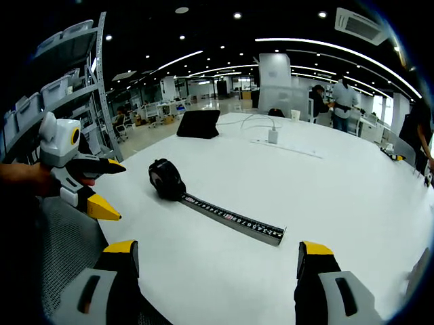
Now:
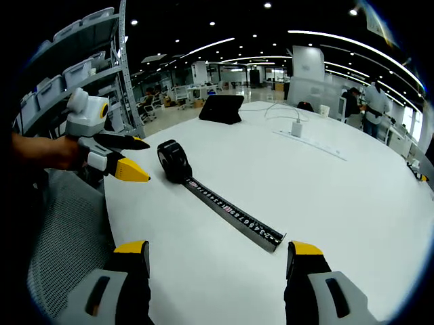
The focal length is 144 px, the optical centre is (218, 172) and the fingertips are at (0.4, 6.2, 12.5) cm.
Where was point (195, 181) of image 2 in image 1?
[191, 197]
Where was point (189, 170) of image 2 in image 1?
[183, 187]
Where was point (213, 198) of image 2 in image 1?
[212, 210]
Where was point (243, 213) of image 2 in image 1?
[244, 218]
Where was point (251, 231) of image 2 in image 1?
[255, 232]
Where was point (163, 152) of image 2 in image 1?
[156, 172]
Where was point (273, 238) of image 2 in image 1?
[276, 233]
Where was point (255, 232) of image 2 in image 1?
[259, 232]
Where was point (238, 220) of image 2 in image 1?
[241, 224]
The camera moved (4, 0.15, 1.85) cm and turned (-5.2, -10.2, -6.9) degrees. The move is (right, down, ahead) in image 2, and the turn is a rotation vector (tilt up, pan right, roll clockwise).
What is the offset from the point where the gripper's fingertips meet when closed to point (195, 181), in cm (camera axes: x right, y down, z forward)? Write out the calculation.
Same point in image 1: (191, 197)
Lens distortion: small
Corrected for the turn = (191, 197) rotated by (5.2, 10.2, 6.9) degrees = (215, 182)
Disparity in x = 215 - 195 = 20 px
Pixels from centre = 215 - 218 = -3 px
Depth = (focal length * move right - pixels from centre * move ahead) / disparity = (144 * 4 - (-3) * 1.85) / 20 = (576 - (-5.55)) / 20 = 581.55 / 20 = 29.1 cm
Right of the camera = (x - centre x) * depth / focal length = (195 - 218) * 29.1 / 144 = -4.6 cm
Down from the camera = (y - centre y) * depth / focal length = (181 - 172) * 29.1 / 144 = 1.8 cm
From the fingertips = (right, down, depth) - fingertips = (-4.6, 1.8, 29.1) - (0.4, 6.2, 12.5) = (-5.0, -4.4, 16.6) cm
Between the fingers? no
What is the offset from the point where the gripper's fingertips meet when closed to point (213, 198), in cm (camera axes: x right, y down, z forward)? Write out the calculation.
Same point in image 1: (212, 210)
Lens distortion: small
Corrected for the turn = (212, 210) rotated by (5.2, 10.2, 6.9) degrees = (234, 197)
Disparity in x = 234 - 213 = 21 px
Pixels from centre = 234 - 218 = 16 px
Depth = (focal length * move right - pixels from centre * move ahead) / disparity = (144 * 4 - 16 * 1.85) / 21 = (576 - 29.6) / 21 = 546.4 / 21 = 26.0 cm
Right of the camera = (x - centre x) * depth / focal length = (213 - 218) * 26.0 / 144 = -0.9 cm
Down from the camera = (y - centre y) * depth / focal length = (198 - 172) * 26.0 / 144 = 4.7 cm
From the fingertips = (right, down, depth) - fingertips = (-0.9, 4.7, 26.0) - (0.4, 6.2, 12.5) = (-1.3, -1.5, 13.5) cm
Between the fingers? no
